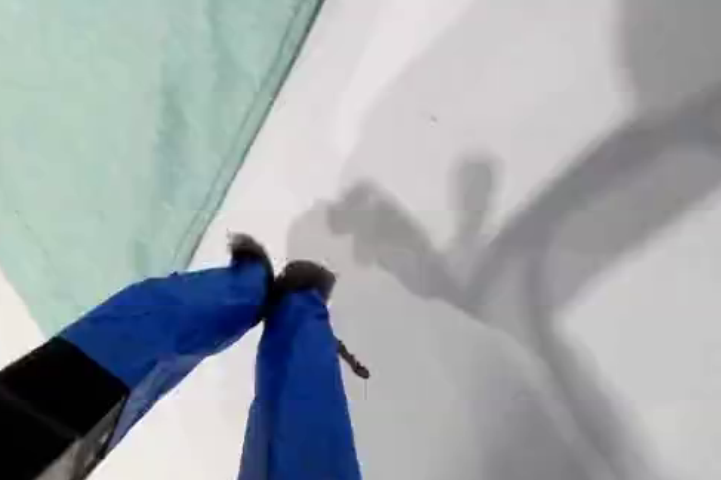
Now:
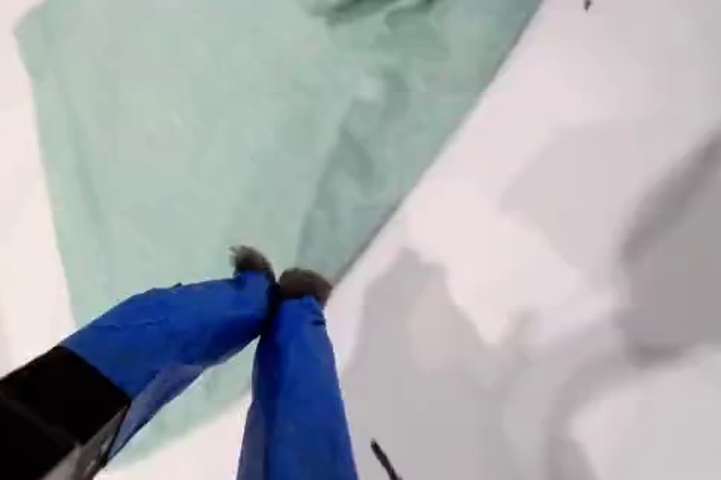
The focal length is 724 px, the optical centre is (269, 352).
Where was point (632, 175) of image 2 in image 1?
out of view
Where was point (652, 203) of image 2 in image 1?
out of view
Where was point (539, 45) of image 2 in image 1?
out of view
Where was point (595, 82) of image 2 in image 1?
out of view
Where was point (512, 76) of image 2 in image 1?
out of view
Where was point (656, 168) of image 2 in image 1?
out of view
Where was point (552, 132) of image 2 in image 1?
out of view
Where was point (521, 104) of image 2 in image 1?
out of view
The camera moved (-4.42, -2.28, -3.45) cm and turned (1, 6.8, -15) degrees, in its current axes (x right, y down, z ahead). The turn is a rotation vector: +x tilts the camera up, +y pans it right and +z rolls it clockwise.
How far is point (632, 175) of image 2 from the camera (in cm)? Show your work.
In image 1: out of view, so can't triangulate
Depth by eye ≈ 18.7 cm
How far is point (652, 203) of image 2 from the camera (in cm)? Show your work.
In image 1: out of view, so can't triangulate
Depth by eye ≈ 18.4 cm
